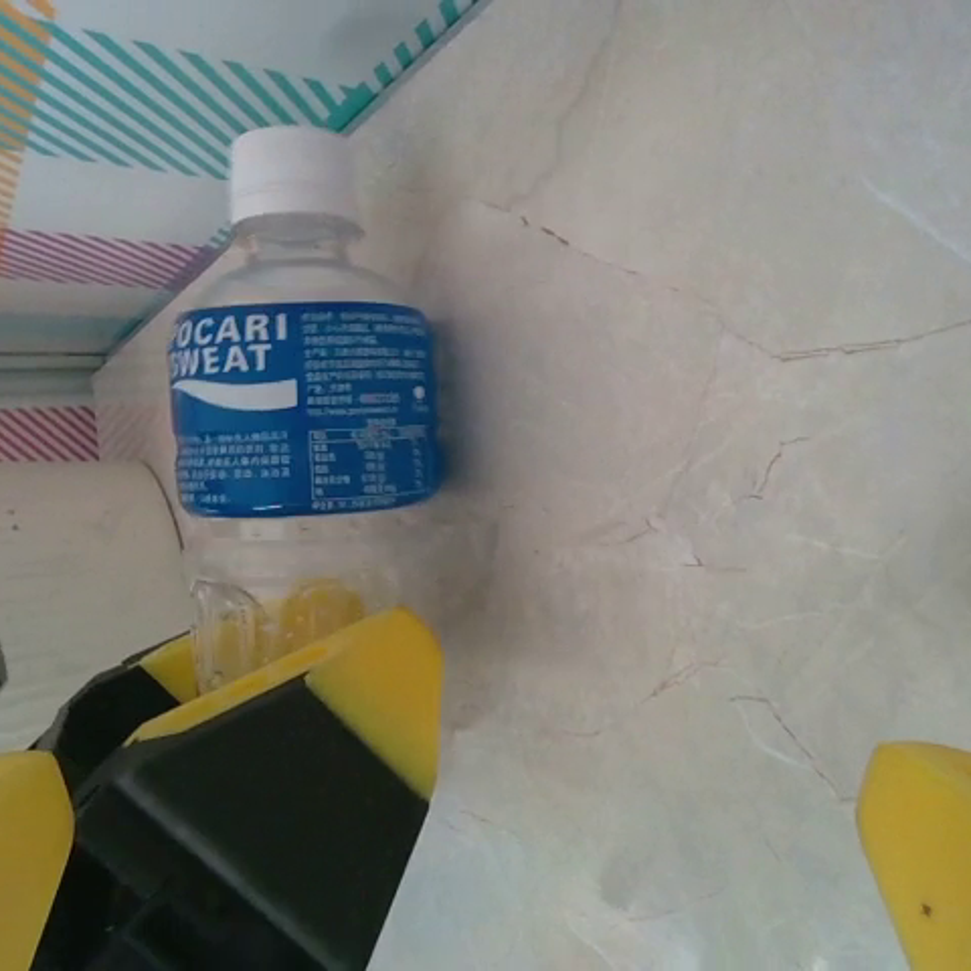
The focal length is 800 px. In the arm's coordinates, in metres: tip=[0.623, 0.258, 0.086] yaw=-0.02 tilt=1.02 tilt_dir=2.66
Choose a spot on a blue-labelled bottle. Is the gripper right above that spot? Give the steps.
Blue-labelled bottle: at (302, 359)
Going straight down, the gripper lands at: (789, 685)
Offset right in the image ≈ -0.084 m
Offset up in the image ≈ 0.057 m
Image right, in the arm's axes = (cos(yaw), sin(yaw)) = (cos(-0.02), sin(-0.02)) = (1.000, -0.020)
Image up, in the arm's axes = (-sin(yaw), cos(yaw)) = (0.020, 1.000)
Move = offset right * image right + offset up * image up = -0.084 * (1.000, -0.020) + 0.057 * (0.020, 1.000) = (-0.083, 0.059) m
Target = tip + move = (0.623, 0.258) + (-0.083, 0.059) = (0.540, 0.317) m
Length of the move = sqrt((-0.083)^2 + 0.059^2) = 0.102 m
Lined up (within 0.02 m)? 0.102 >= 0.02, so no
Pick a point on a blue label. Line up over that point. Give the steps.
Blue label: at (306, 409)
Going straight down, the gripper lands at: (789, 685)
Offset right in the image ≈ -0.084 m
Offset up in the image ≈ 0.046 m
Image right, in the arm's axes = (cos(yaw), sin(yaw)) = (cos(-0.02), sin(-0.02)) = (1.000, -0.020)
Image up, in the arm's axes = (-sin(yaw), cos(yaw)) = (0.020, 1.000)
Move = offset right * image right + offset up * image up = -0.084 * (1.000, -0.020) + 0.046 * (0.020, 1.000) = (-0.083, 0.048) m
Target = tip + move = (0.623, 0.258) + (-0.083, 0.048) = (0.540, 0.306) m
Length of the move = sqrt((-0.083)^2 + 0.048^2) = 0.096 m
Lined up already (within 0.02 m)? 0.096 >= 0.02, so no
